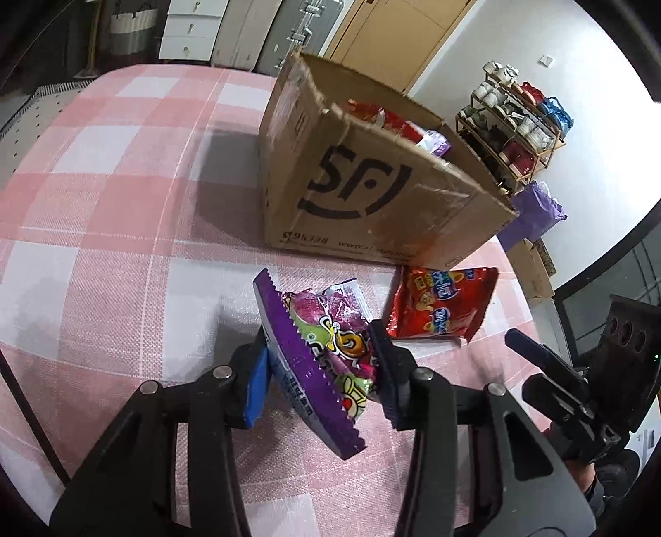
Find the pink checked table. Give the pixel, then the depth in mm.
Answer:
(123, 247), 134 mm

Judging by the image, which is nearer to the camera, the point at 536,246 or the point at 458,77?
the point at 536,246

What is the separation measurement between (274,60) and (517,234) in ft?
7.073

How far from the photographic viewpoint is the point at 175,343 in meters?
0.120

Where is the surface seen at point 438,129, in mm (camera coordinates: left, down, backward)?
(-151, -174, -276)

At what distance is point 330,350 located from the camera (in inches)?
4.01

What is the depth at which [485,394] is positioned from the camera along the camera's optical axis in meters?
0.062

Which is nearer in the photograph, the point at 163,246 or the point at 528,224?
the point at 163,246

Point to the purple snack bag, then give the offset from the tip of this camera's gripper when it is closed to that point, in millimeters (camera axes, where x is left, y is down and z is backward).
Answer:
(326,355), offset (-1, 3, 30)

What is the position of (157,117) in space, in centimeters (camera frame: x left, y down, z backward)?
(19.1, -16.7, -21.0)

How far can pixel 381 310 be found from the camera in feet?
0.672

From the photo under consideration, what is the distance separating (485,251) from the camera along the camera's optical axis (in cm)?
34.5

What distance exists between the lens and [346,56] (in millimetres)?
1789

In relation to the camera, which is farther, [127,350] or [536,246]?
[536,246]

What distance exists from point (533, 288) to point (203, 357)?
74.77 inches

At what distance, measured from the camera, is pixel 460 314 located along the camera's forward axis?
0.658ft

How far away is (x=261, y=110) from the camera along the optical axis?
0.294 metres

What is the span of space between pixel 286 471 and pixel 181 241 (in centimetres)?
15.9

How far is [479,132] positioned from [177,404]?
8.490 feet
